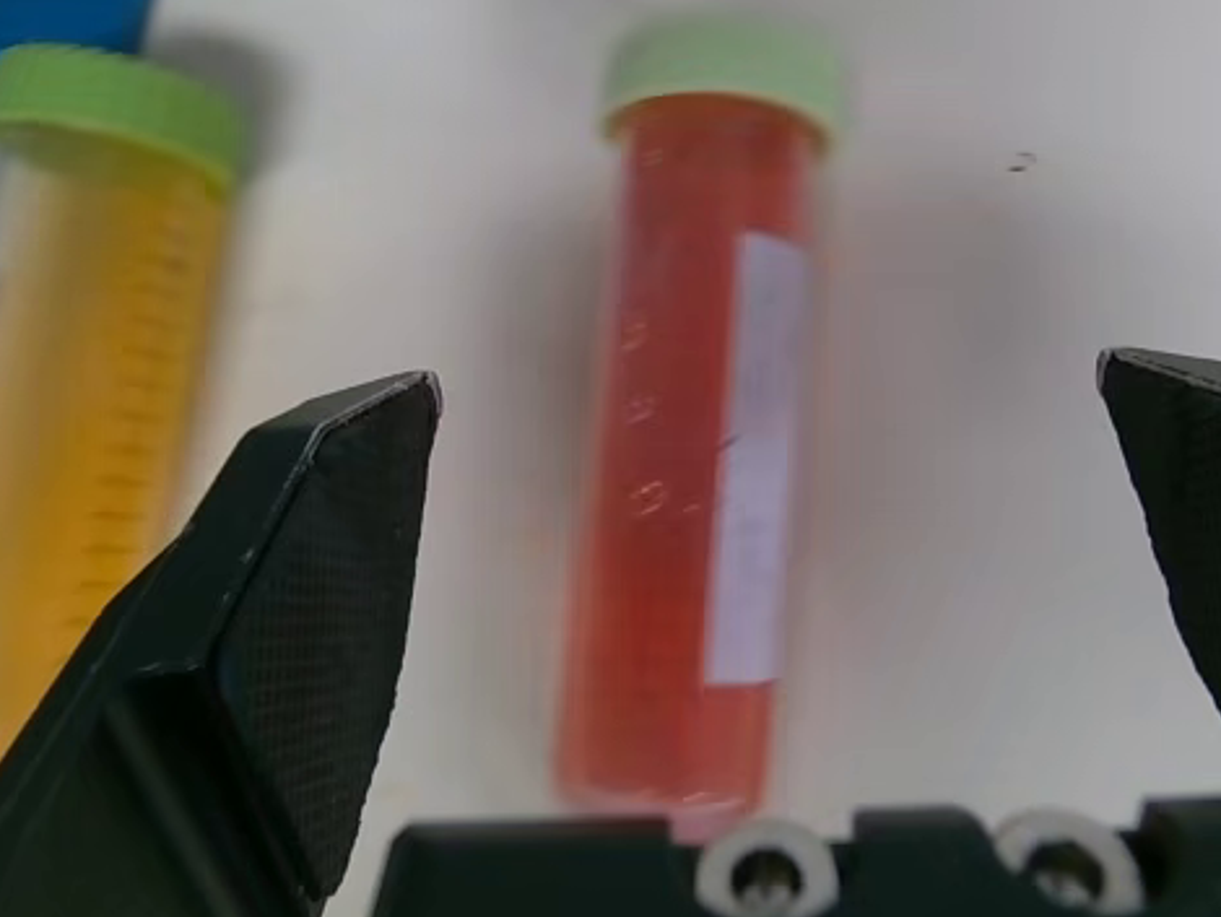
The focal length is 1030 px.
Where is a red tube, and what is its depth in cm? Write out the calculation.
Location: (692, 479)
Edges: (595, 414), (796, 436)
Size in the image = √((796 - 595)² + (436 - 414)²) = 202 px
Actual size ≈ 2.7 cm
Depth = focal length × actual size / size in the image = 1030 × 2.7 / 202 = 13.8 cm
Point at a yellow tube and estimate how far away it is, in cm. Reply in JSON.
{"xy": [68, 427], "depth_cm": 14.1}
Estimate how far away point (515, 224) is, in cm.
16.1
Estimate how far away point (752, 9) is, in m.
0.17
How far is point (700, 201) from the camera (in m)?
0.14
